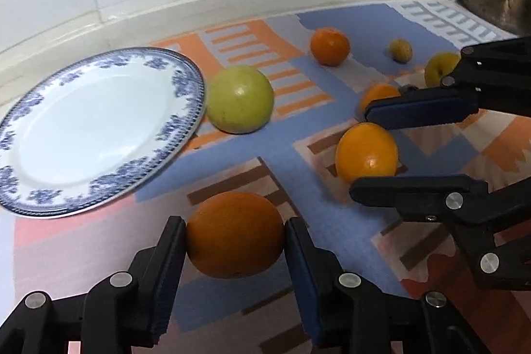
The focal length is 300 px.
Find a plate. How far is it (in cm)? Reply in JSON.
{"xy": [107, 120], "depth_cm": 24.1}
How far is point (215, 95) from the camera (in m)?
0.198
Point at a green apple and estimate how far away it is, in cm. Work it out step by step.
Position in the image: (239, 96)
Edge pixels: (206, 100), (273, 100)
Span in the image = 273 − 206 = 67 px
Real span ≈ 4.6 cm
Distance from the camera = focal length × real span ÷ span in the image = 300 × 4.6 ÷ 67 = 20.6 cm
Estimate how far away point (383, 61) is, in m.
0.284
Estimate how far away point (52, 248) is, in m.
0.157
